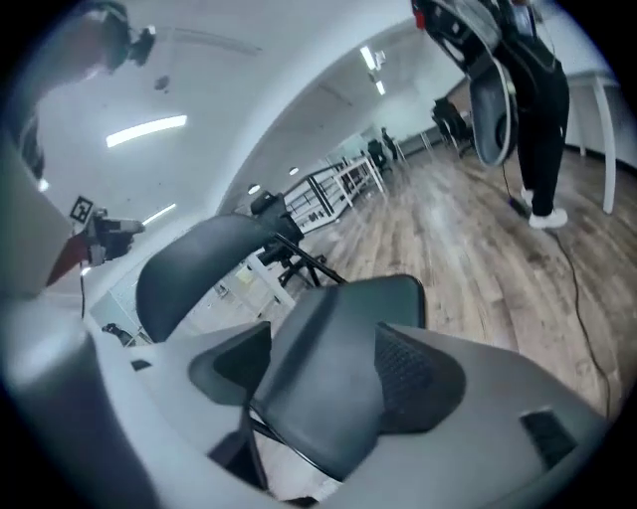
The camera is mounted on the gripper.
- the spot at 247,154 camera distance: 279 centimeters
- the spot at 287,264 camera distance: 151 centimeters
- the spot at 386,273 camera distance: 95 centimeters
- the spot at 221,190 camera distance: 385 centimeters
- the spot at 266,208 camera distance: 179 centimeters
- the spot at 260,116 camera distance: 217 centimeters
